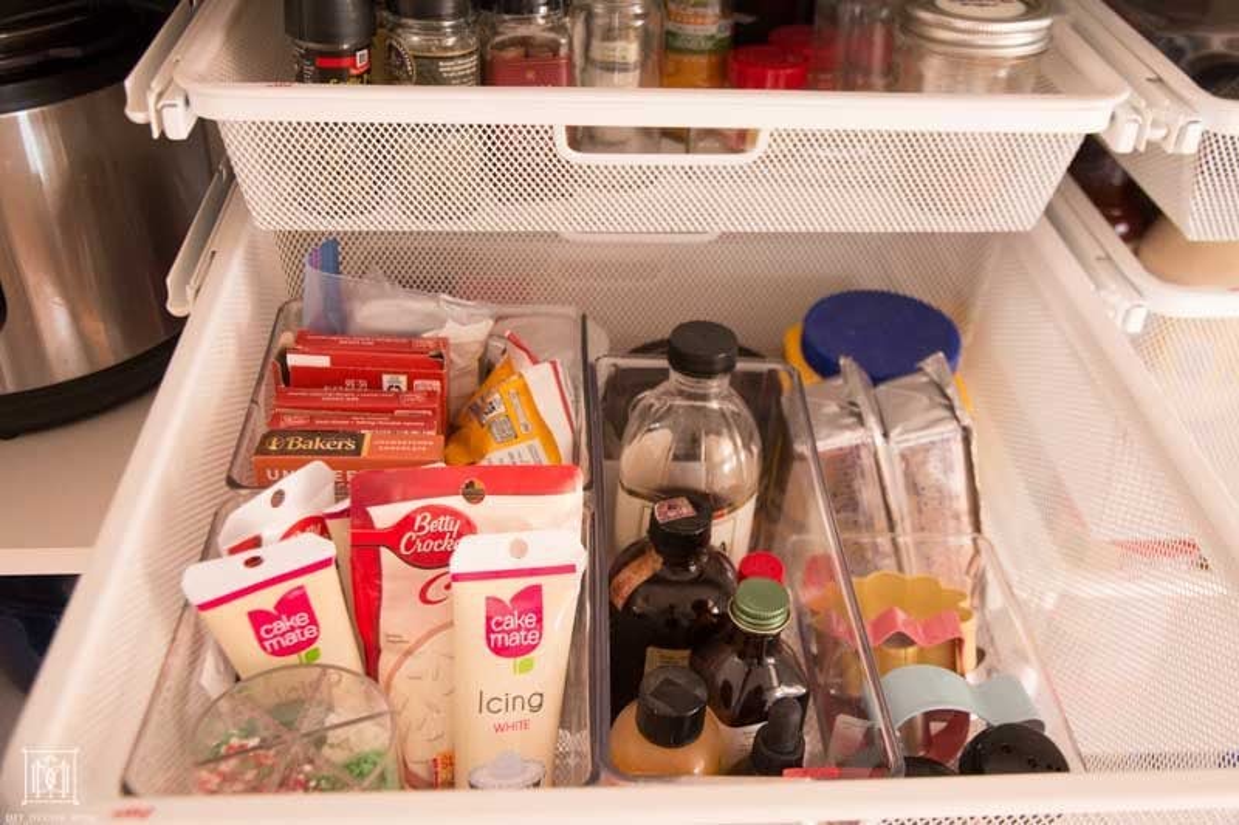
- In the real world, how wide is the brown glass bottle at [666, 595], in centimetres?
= 6.0
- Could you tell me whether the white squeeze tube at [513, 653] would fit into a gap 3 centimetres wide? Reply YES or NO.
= NO.
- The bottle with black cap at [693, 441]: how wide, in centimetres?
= 7.0
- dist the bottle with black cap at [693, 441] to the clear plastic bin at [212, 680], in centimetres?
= 26.7
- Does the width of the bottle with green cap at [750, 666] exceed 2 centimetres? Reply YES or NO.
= YES.
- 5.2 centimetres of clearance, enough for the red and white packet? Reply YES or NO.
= NO.
